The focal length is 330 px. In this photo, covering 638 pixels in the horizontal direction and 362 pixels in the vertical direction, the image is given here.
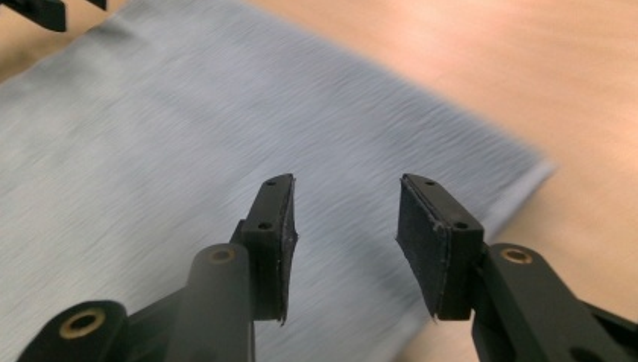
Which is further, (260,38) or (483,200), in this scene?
(260,38)

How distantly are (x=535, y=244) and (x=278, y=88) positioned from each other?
174 millimetres

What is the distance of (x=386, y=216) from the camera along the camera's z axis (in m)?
0.161

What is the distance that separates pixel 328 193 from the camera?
17.4 cm

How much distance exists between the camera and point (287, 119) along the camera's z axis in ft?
0.685

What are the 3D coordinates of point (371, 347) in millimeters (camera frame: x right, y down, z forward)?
(21, 67, 133)

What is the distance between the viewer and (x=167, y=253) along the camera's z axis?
175mm

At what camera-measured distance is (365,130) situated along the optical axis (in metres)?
0.194

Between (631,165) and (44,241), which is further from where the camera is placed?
(44,241)

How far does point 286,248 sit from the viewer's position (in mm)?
79

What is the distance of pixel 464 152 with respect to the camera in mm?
171

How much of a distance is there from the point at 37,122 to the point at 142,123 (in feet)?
0.319

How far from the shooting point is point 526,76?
19.1 centimetres

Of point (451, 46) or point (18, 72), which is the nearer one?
point (451, 46)

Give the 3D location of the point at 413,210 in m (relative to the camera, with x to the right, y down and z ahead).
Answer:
(0.026, 0.008, 0.090)

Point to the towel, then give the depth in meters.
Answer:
(186, 151), 0.212 meters

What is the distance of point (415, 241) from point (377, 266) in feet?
0.208

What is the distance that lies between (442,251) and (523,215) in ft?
0.328
